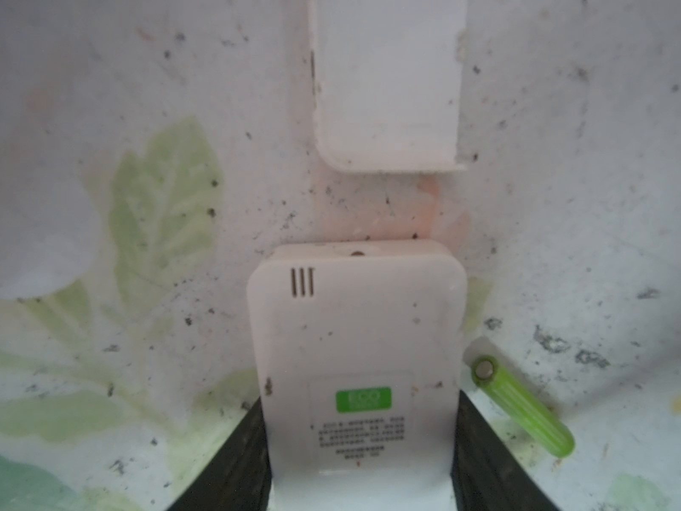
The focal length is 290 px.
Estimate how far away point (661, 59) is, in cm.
7.4
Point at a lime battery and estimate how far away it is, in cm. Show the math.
Location: (522, 411)
Endpoints: (475, 361), (571, 453)
Size in pixels = √((571 - 475)² + (453 - 361)²) = 133 px
Actual size ≈ 4.5 cm
Distance = focal length × actual size / size in pixels = 290 × 4.5 / 133 = 9.8 cm
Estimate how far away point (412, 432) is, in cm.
8.1
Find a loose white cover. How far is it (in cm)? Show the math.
Location: (390, 88)
Endpoints: (313, 86), (460, 86)
Size in pixels = 460 - 313 = 147 px
Actual size ≈ 3.6 cm
Distance = focal length × actual size / size in pixels = 290 × 3.6 / 147 = 7.1 cm
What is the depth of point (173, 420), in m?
0.097
